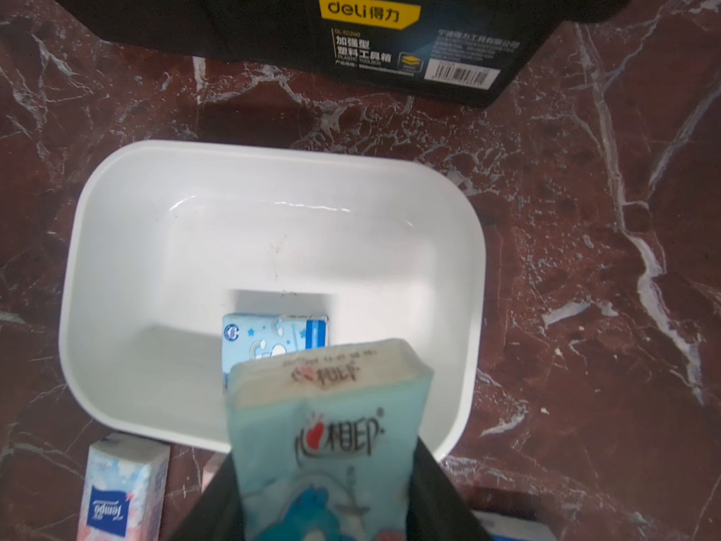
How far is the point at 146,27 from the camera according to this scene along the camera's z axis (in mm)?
206

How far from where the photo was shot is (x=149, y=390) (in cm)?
19.6

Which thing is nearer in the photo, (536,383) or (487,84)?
(487,84)

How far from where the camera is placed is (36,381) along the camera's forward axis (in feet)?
0.760

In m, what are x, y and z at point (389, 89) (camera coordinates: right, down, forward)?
(0.021, -0.131, 0.238)

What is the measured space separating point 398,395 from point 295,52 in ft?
0.739

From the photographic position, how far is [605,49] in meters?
0.240

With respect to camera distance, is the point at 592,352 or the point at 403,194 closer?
the point at 403,194

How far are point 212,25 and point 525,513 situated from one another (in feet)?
1.261

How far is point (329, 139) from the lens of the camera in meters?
0.237

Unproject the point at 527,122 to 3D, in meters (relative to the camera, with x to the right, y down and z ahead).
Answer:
(0.121, -0.102, 0.238)

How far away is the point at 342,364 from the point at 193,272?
7.99 inches

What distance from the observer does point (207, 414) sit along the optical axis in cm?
18.8

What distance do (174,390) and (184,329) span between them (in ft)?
0.146

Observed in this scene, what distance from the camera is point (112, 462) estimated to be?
0.203 meters

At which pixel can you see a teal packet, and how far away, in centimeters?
[323,412], 6.5 centimeters

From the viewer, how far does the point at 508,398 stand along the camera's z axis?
0.767 feet

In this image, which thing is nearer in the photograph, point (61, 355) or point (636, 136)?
point (61, 355)
